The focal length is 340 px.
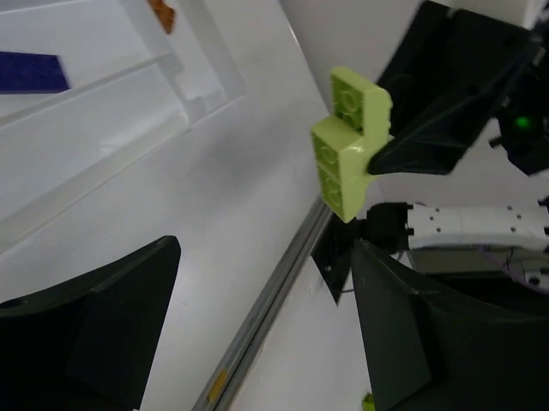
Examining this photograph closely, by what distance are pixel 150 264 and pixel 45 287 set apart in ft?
0.70

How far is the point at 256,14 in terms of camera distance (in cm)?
59.1

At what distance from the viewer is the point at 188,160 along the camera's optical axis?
0.41 metres

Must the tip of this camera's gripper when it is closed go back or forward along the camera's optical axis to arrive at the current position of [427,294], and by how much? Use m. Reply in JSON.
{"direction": "back", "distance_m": 0.066}

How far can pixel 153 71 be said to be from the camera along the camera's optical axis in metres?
0.39

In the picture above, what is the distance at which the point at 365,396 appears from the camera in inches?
26.05

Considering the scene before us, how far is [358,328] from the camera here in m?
0.68

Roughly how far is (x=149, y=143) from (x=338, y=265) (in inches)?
16.46

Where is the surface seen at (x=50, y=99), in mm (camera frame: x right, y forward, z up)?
(-199, 295, 96)

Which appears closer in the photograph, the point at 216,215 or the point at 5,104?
the point at 5,104

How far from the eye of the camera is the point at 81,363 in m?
0.08

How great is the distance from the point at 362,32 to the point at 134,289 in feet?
2.42

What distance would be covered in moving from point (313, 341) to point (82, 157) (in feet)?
1.41

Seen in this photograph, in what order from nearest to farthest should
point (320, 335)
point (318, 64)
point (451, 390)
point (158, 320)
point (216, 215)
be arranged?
point (451, 390)
point (158, 320)
point (216, 215)
point (320, 335)
point (318, 64)

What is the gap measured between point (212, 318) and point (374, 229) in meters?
0.32

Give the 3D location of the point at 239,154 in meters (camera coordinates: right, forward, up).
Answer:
(-0.051, 0.491, 0.079)

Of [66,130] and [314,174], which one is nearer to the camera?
[66,130]

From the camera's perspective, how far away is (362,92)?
0.18m

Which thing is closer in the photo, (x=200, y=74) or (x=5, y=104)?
(x=5, y=104)

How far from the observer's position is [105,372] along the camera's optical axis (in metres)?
0.09

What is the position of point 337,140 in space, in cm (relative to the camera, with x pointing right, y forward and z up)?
(3.9, 20.8, 4.2)

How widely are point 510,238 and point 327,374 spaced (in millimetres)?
360

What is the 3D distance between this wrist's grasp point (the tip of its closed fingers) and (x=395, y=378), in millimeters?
76

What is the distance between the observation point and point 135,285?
0.349ft

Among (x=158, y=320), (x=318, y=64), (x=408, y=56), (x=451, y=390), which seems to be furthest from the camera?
(x=318, y=64)

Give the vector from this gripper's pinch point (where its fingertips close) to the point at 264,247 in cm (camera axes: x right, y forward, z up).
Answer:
(-0.9, 35.2, -4.0)

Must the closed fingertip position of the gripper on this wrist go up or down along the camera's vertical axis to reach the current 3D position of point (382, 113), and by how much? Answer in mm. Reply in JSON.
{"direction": "up", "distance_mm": 73}
